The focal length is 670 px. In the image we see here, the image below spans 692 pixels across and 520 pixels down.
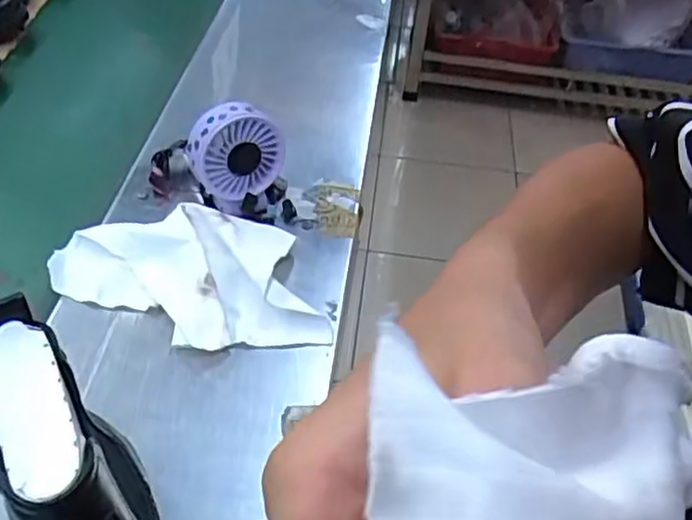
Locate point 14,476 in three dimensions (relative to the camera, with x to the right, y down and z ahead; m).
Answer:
(-0.139, 0.091, 0.282)

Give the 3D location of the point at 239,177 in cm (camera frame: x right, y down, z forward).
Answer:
(-9.4, -7.2, 59.0)

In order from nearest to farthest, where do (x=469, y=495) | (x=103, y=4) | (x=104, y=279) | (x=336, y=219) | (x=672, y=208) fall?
(x=469, y=495), (x=672, y=208), (x=104, y=279), (x=336, y=219), (x=103, y=4)

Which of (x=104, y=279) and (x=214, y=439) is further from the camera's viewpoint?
(x=104, y=279)

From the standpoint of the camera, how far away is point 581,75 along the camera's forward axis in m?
1.973

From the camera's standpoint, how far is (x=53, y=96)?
34.91 inches

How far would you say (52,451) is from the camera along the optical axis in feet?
0.954

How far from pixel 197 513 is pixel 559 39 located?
194.5 cm

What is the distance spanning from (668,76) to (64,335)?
2.004m

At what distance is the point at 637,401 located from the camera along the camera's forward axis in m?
0.141

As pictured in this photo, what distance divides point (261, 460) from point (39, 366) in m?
0.186

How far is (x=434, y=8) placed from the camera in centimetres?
199.6

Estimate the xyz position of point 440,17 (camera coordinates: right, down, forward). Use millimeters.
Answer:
(284, -731, 2019)

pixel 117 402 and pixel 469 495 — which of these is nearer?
pixel 469 495

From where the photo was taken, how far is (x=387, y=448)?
0.107 m

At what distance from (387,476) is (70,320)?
1.591 ft

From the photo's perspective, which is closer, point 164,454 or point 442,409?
point 442,409

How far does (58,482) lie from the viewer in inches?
11.05

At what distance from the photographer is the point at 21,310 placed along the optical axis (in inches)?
13.49

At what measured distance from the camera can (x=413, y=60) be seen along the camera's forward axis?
6.862ft

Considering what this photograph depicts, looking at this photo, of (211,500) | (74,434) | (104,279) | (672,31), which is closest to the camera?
(74,434)

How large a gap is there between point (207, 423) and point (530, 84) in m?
1.760

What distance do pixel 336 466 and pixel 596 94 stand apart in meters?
2.078
